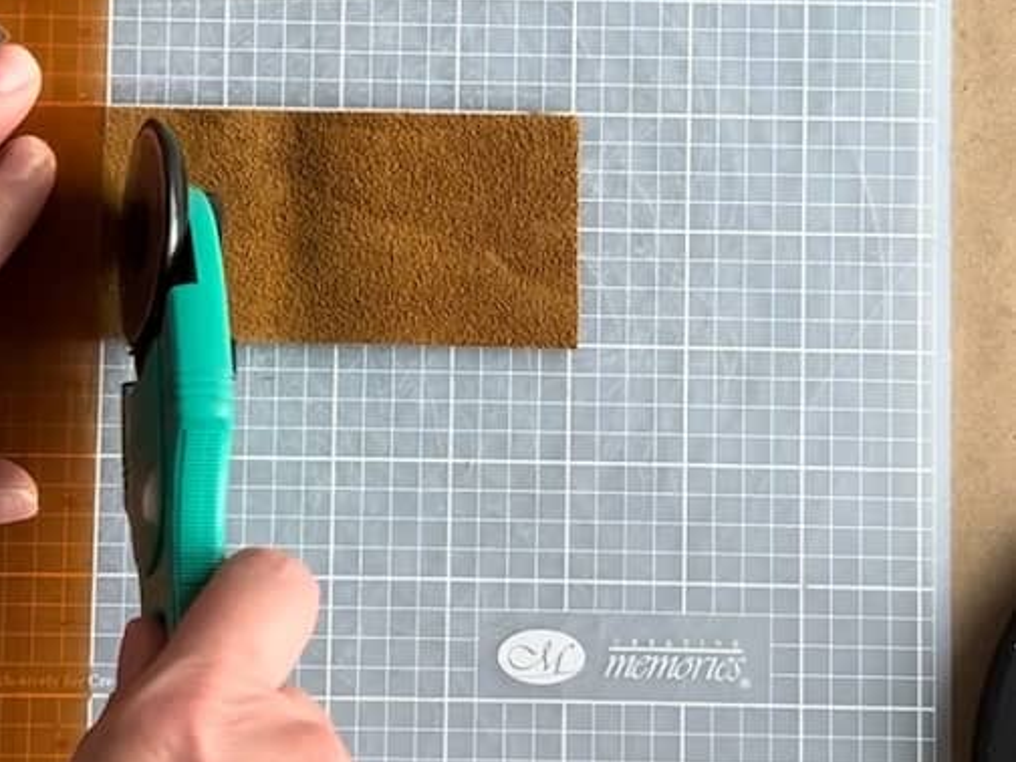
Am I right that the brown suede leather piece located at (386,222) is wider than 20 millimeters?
Yes.

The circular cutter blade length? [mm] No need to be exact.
Along its longest axis, the circular cutter blade measures 46 millimeters.

